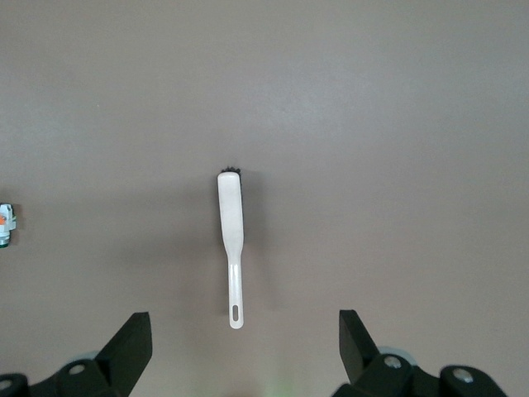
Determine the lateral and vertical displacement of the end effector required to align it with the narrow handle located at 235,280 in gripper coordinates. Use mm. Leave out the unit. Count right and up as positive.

(-43, -142)

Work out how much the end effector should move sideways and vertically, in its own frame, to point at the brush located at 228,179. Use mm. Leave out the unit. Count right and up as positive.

(-51, 48)

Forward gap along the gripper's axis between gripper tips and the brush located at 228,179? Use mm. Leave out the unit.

399

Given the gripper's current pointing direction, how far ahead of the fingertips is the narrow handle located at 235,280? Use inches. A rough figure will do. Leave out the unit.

17

